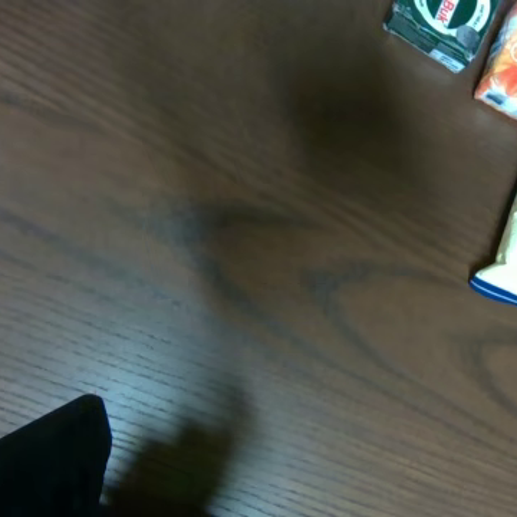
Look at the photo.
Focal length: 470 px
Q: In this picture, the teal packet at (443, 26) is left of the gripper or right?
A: right
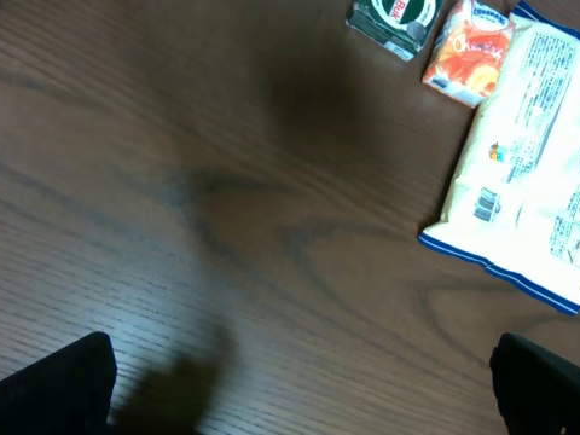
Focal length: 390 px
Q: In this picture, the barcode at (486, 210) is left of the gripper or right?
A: right
